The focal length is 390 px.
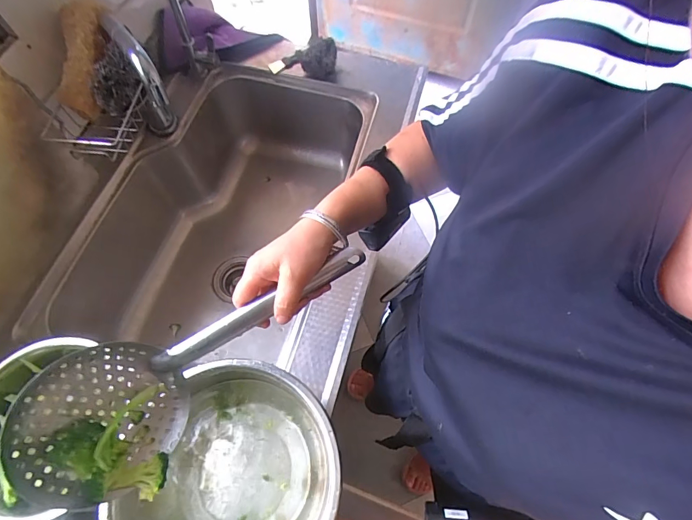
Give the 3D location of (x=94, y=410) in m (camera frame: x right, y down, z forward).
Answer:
(-0.233, 0.140, 0.364)

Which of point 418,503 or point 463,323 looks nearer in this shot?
point 463,323

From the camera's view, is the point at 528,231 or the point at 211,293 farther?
the point at 211,293

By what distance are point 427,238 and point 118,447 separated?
4.139 feet

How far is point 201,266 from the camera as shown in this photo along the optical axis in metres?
0.90

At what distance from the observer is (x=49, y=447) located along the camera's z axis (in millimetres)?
335

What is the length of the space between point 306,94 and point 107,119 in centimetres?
38.2

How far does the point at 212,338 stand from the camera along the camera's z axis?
1.264 ft

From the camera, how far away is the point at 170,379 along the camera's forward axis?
406mm

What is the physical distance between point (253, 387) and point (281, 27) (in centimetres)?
231.8

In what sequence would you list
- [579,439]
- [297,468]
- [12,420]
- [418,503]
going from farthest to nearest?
[418,503] > [297,468] > [12,420] > [579,439]

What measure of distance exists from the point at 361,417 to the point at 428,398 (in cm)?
93.7

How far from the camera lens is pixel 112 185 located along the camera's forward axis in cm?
72.6

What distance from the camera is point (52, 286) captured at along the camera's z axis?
2.106 feet

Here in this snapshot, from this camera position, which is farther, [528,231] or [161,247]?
[161,247]

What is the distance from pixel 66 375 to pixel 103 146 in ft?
1.21

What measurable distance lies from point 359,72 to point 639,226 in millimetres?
722

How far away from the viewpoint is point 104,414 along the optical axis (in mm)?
371

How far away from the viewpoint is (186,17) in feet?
2.60

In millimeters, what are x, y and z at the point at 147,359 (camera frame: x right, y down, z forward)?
(-197, 99, 391)

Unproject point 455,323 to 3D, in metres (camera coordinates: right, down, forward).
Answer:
(0.079, 0.046, 0.279)

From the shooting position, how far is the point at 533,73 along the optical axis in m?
0.24

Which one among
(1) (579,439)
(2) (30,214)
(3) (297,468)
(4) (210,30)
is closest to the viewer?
(1) (579,439)
